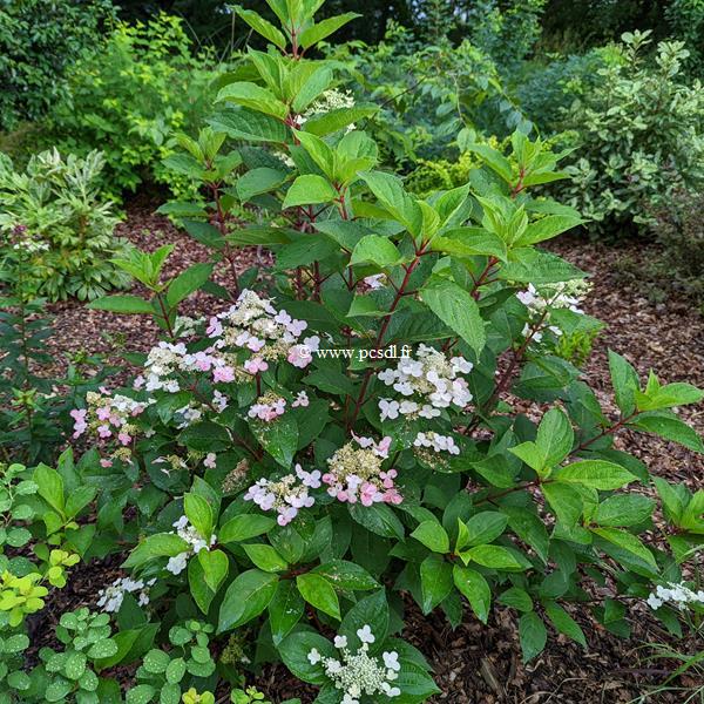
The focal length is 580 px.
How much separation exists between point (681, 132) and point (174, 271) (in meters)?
3.97

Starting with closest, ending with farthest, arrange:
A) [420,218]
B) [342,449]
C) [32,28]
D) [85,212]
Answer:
[420,218], [342,449], [85,212], [32,28]

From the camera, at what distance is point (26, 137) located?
4.75 meters

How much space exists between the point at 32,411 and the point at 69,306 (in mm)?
1976

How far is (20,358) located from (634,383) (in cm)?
293

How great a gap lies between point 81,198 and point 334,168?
12.8 ft

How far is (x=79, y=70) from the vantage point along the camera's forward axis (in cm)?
491

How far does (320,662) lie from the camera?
115cm

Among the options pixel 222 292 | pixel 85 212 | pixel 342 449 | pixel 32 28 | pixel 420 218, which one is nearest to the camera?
pixel 420 218

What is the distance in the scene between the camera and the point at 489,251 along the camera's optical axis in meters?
1.00

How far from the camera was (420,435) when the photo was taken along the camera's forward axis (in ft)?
4.15

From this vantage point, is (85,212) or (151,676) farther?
(85,212)

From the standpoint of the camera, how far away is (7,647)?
1.04 meters

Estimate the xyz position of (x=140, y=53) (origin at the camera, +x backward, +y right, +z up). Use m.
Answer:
(-5.89, -2.14, 3.01)

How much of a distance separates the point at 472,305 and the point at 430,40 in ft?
25.1

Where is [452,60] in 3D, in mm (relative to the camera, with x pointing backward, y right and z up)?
(-4133, 709, 2062)

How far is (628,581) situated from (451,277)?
2.90 ft

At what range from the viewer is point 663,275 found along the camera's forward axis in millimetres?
3852

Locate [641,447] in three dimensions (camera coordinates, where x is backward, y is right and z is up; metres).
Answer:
(-2.67, 1.32, -0.44)

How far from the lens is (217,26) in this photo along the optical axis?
1002cm

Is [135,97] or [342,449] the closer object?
[342,449]

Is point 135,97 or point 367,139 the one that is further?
point 135,97

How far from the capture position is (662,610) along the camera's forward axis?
56.6 inches
